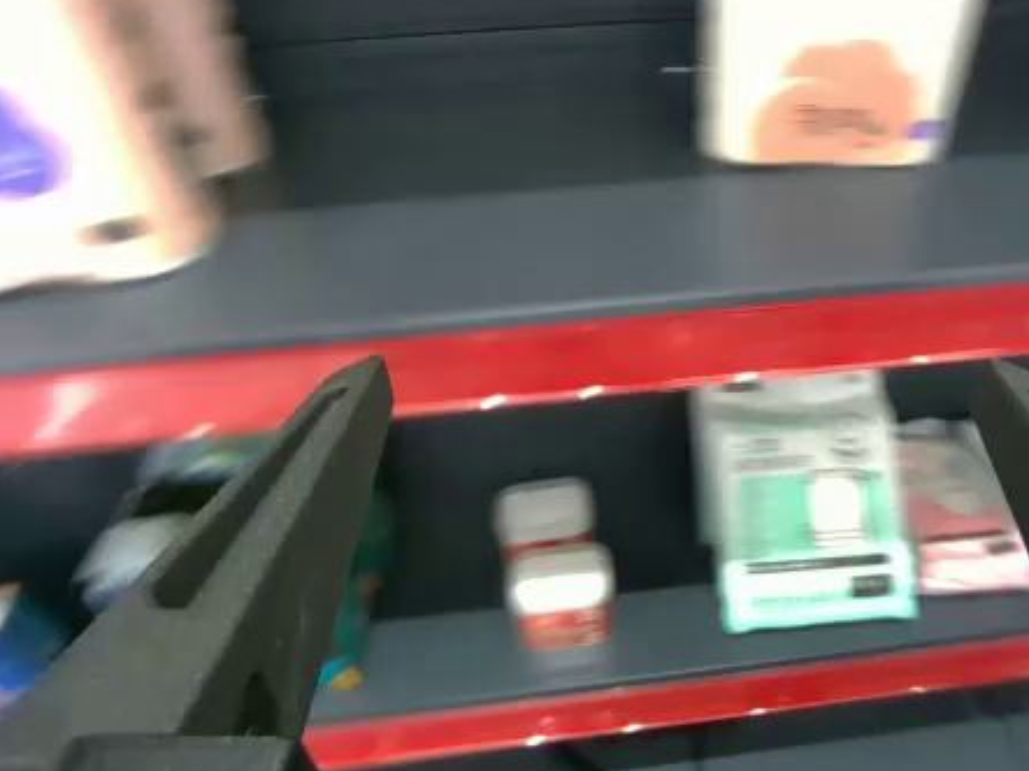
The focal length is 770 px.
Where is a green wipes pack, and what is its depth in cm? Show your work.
Position in the image: (802, 505)
Edges: (702, 511), (898, 492)
Size in pixels = sqrt((898 - 702)^2 + (511 - 492)^2) = 197 px
Real size: about 18.0 cm
Distance from the camera = focal length * real size / size in pixels = 770 * 18.0 / 197 = 70.4 cm
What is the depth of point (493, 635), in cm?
69.4
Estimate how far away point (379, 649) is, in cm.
69.2
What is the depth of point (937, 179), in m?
0.463
